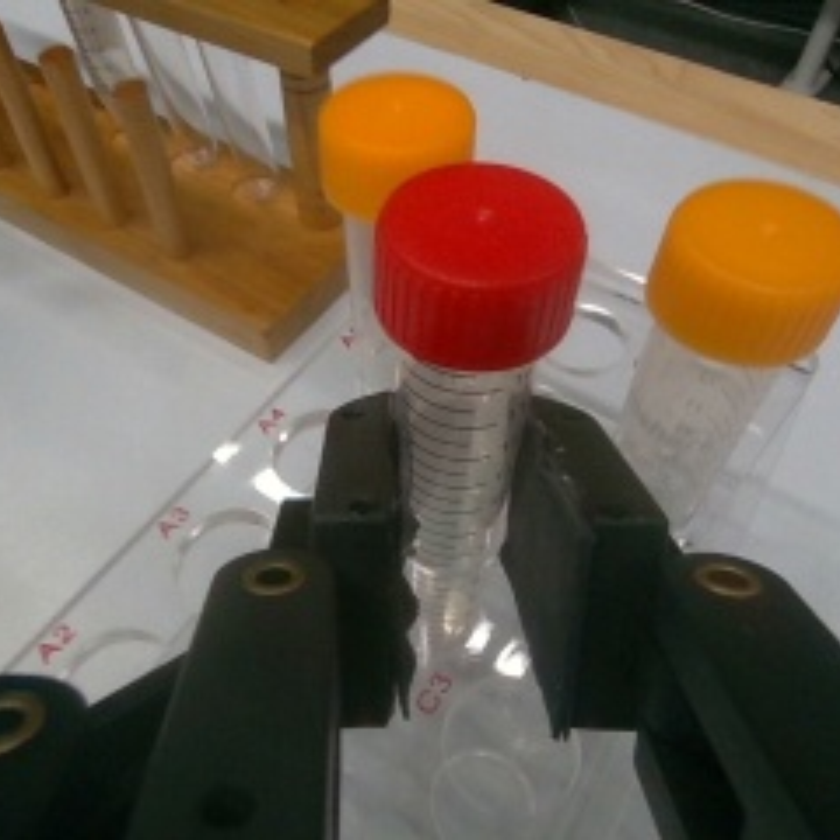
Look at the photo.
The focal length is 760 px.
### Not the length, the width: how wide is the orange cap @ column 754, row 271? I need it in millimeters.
20 millimeters.

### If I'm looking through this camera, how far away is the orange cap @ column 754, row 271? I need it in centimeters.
7.9 centimeters.

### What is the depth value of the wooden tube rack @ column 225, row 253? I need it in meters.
0.242 meters.

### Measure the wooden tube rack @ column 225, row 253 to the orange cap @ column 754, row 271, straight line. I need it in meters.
0.188 meters.

